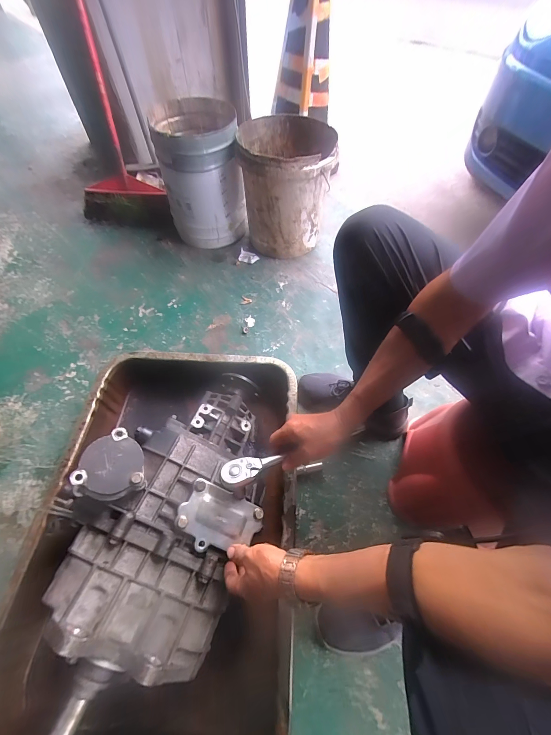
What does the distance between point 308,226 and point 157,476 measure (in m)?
0.839

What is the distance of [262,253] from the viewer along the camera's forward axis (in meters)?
1.034

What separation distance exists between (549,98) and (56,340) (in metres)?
1.802

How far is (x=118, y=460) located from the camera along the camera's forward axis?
1.325 ft

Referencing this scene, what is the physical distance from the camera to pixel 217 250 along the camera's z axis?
1.034 metres

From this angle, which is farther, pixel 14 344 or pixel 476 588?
pixel 14 344

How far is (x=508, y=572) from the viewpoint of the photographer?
0.726 ft

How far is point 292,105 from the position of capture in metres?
1.314

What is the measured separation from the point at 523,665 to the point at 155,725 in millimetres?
541

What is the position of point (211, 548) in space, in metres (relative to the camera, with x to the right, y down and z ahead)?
(-0.094, 0.264, 0.434)

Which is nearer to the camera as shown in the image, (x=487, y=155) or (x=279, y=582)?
(x=279, y=582)

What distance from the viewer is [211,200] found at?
0.926 meters

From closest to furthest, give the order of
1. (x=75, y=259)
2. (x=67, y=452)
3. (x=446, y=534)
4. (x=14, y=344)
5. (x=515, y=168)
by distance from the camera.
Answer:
1. (x=446, y=534)
2. (x=67, y=452)
3. (x=14, y=344)
4. (x=75, y=259)
5. (x=515, y=168)

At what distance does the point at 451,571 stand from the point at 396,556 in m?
0.049

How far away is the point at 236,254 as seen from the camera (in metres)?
1.078

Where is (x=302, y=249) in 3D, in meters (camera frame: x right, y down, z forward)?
(0.091, -0.405, 1.019)

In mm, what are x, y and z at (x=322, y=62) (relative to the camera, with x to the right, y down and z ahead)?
(204, -1327, 1295)

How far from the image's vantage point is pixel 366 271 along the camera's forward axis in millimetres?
488

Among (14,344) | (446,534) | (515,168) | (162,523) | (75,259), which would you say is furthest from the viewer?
(515,168)

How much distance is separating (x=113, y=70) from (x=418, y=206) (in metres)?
1.249

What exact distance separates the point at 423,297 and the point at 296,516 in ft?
1.555

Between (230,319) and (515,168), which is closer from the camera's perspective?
(230,319)

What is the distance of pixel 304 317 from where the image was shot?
899mm
